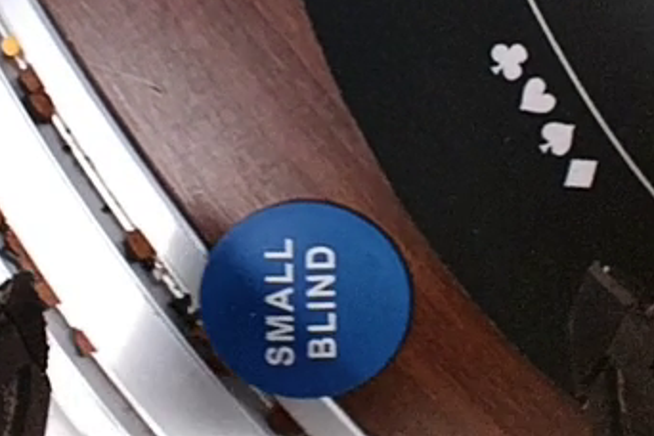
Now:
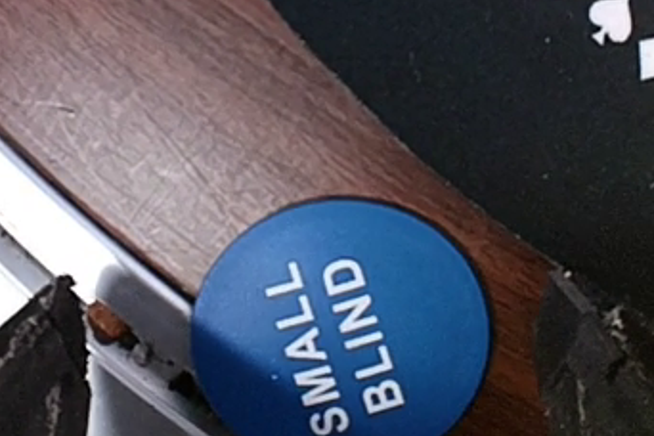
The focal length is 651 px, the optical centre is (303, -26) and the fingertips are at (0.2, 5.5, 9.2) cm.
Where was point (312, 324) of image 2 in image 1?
[289, 284]
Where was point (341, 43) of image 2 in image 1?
[365, 100]
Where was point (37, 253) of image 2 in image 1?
[99, 185]
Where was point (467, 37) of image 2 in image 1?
[452, 121]
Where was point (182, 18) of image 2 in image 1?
[258, 48]
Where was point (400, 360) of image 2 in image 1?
[342, 326]
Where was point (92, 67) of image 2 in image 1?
[183, 65]
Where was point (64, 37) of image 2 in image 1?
[167, 37]
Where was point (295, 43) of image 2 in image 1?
[334, 90]
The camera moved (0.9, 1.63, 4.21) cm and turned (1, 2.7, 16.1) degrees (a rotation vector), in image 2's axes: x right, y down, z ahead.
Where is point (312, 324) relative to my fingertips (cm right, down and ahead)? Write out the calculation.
Same point in image 1: (289, 284)
Lens distortion: too large to triangulate
Depth by eye ≈ 9.4 cm
Right of the camera ≈ 0.1 cm
Down from the camera ≈ 5.6 cm
From the fingertips = (right, down, depth) - fingertips = (0.1, 5.6, 9.4) - (0.2, 5.5, 9.2) = (-0.1, 0.1, 0.2) cm
Is that point where the fingertips would close? yes
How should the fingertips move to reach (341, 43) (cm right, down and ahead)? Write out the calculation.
Same point in image 1: (365, 100)
Lens distortion: small
With the camera's turn undone = (365, 100) rotated by (-1, -2.7, -16.1) degrees = (369, 93)
Shift in y = 93 - 43 = 50 px
Pixels from centre = 93 - (-26) = 119 px
Depth = (focal length × move down - pixels from centre × move ahead) / shift = (651 × 1.63 - 119 × 4.21) / 50 = (1061.13 - 500.99) / 50 = 560.14 / 50 = 11.2 cm
Right of the camera = (x - centre x) × depth / focal length = (341 - 303) × 11.2 / 651 = 0.7 cm
Down from the camera = (y - centre y) × depth / focal length = (43 - (-26)) × 11.2 / 651 = 1.2 cm
From the fingertips = (right, down, depth) - fingertips = (0.7, 1.2, 11.2) - (0.2, 5.5, 9.2) = (0.5, -4.3, 2.0) cm
Is that point where the fingertips would close? no
